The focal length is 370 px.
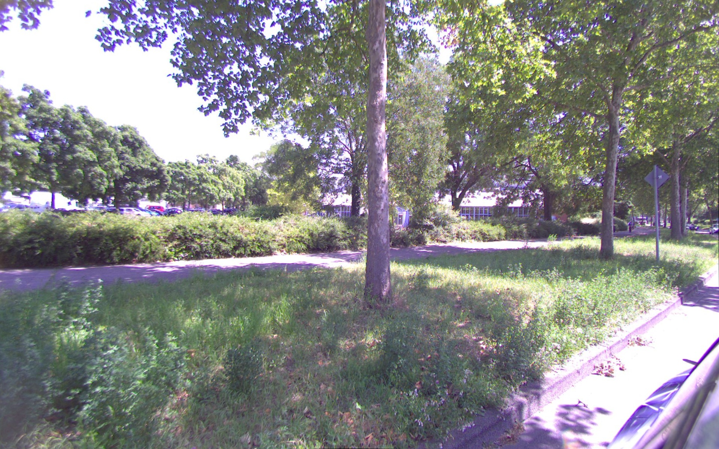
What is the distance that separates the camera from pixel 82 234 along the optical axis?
931 centimetres

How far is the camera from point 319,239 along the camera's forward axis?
13.9m

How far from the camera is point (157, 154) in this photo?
39.6 m

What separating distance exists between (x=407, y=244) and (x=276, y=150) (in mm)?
8828

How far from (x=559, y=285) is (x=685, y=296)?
243 cm

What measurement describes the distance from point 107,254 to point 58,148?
2434 centimetres

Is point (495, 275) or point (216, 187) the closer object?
point (495, 275)

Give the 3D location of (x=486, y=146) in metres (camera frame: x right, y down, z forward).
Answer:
(5.63, -3.02, 15.89)

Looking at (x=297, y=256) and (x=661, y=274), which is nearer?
(x=661, y=274)

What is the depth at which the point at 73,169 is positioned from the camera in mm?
28206

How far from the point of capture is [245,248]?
39.0 ft

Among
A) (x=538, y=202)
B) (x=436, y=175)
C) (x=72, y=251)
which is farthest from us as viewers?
(x=538, y=202)

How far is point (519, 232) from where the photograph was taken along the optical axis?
81.0 ft

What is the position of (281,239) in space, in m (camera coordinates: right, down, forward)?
(-2.60, 0.66, 13.23)

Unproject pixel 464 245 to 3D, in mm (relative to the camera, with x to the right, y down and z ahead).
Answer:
(5323, 1179, 18044)

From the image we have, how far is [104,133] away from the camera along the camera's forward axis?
29.4 m

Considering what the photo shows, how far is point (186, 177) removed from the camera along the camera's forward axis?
52044 mm

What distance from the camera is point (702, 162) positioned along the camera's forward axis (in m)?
31.4

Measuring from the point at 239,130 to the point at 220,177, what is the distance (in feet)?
207

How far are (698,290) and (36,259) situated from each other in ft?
49.9

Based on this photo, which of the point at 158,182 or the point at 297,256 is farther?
the point at 158,182

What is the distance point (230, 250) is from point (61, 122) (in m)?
29.1

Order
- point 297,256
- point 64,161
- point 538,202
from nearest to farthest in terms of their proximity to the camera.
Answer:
point 297,256 → point 64,161 → point 538,202
